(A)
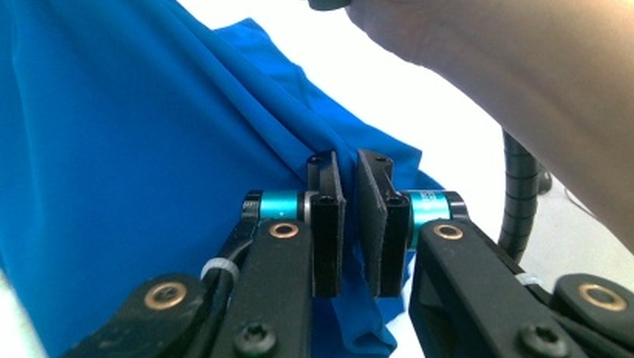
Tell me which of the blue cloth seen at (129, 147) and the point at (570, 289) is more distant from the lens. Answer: That would be the blue cloth seen at (129, 147).
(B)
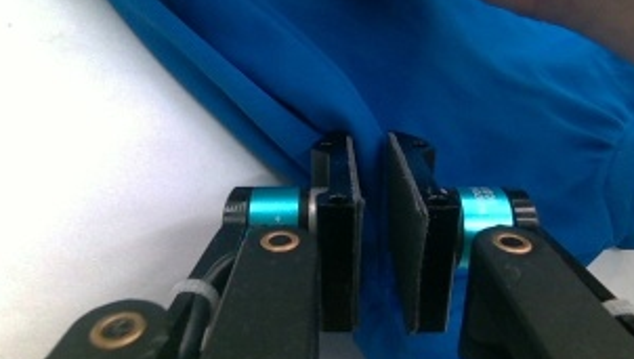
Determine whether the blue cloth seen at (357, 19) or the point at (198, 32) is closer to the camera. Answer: the point at (198, 32)
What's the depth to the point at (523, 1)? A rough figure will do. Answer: Close to 0.12 m.
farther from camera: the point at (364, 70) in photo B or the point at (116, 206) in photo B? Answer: My answer is the point at (364, 70) in photo B.
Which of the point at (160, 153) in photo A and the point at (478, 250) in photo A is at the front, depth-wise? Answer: The point at (478, 250) in photo A sits closer.
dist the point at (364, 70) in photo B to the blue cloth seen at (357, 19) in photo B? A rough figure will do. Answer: ~0.02 m
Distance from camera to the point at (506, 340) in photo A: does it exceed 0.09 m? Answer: no
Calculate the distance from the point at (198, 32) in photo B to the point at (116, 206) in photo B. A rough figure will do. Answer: I get 0.05 m.
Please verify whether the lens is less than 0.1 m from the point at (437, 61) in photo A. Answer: no
